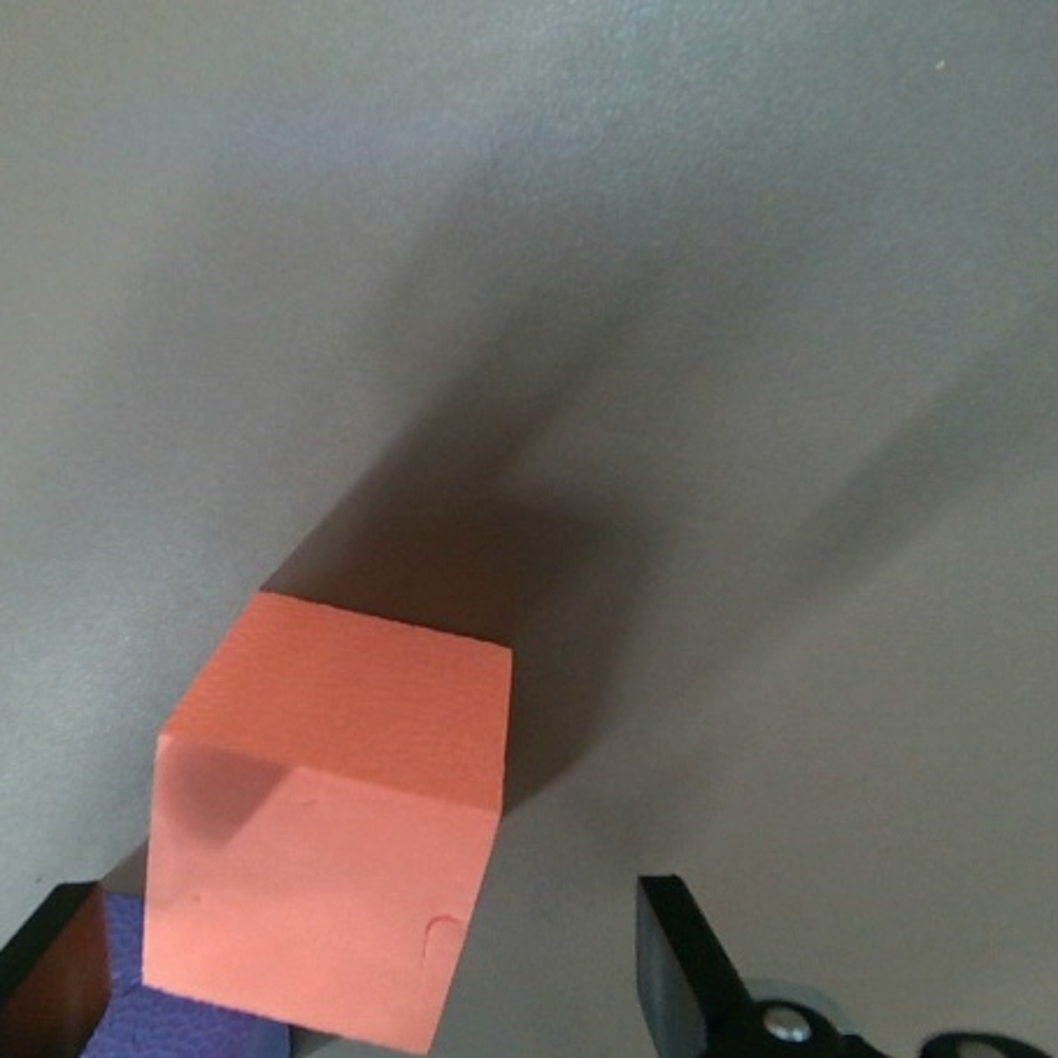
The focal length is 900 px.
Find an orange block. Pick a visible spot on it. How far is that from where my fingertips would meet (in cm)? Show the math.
Where the fingertips would meet: pixel (374, 889), depth: about 16.4 cm
Orange block: pixel (331, 754), depth: about 15.7 cm
Forward = object depth - fingertip depth = 15.7 - 16.4 = -0.7 cm
Right of the fingertips: about -0.7 cm
Down from the fingertips: about -2.6 cm
Straight-line distance = sqrt(forward^2 + right^2 + down^2) = sqrt((-0.7)^2 + (-0.7)^2 + (-2.6)^2) = 2.8 cm
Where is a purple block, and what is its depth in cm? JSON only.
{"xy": [166, 1056], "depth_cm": 21.1}
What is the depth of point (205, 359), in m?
0.186
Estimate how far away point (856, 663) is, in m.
0.197
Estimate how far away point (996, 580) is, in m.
0.186
